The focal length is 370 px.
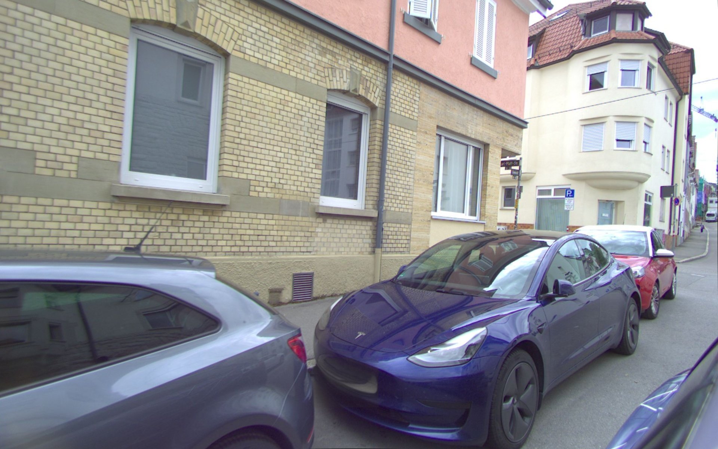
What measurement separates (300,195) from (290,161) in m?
0.53

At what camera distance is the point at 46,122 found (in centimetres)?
391

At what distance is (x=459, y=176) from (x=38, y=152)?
8186mm

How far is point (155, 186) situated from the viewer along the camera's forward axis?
4.82m

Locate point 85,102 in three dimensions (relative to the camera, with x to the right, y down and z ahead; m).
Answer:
(-2.97, -1.25, 4.11)

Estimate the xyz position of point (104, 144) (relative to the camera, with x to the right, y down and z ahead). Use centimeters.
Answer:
(-287, -84, 426)

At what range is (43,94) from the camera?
12.7 ft

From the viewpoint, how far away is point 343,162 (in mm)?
6912

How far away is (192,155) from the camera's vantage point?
5166 millimetres

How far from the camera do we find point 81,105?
4.10m

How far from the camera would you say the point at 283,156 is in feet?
18.7

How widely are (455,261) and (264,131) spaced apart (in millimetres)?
3270

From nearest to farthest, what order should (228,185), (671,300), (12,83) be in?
1. (12,83)
2. (228,185)
3. (671,300)

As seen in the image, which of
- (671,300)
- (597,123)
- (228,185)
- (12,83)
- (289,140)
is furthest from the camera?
(597,123)

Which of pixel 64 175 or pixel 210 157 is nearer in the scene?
pixel 64 175

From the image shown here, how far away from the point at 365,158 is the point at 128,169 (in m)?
3.97

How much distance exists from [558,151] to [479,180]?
14.5 metres

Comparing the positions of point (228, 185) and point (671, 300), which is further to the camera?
point (671, 300)

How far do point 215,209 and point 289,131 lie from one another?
1.65 metres

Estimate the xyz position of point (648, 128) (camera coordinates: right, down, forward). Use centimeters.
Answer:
(1494, -450, 1885)

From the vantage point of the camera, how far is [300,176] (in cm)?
598

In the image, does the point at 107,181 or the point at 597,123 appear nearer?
the point at 107,181

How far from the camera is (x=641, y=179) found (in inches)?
757
